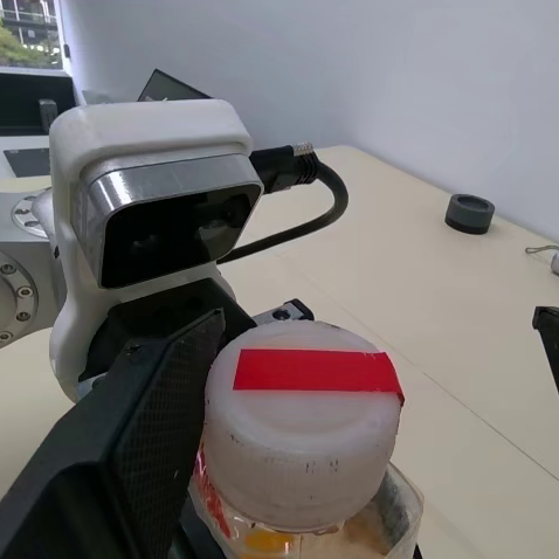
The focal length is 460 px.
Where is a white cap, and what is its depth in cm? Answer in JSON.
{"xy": [296, 459], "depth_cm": 8.0}
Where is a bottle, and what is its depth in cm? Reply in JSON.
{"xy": [296, 482], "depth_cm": 8.1}
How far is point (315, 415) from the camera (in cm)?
8.7
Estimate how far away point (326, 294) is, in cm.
45.9
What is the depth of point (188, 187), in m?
0.109
